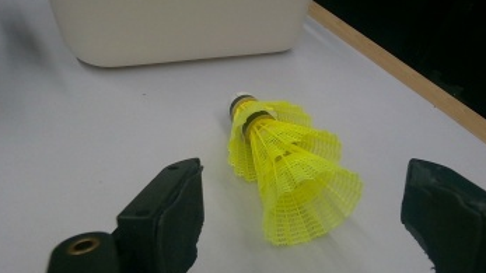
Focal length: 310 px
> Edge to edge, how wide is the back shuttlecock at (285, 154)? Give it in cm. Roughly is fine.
7 cm
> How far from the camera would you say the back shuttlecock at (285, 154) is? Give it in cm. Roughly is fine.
19 cm
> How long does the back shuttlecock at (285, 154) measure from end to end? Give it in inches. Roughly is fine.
4 in
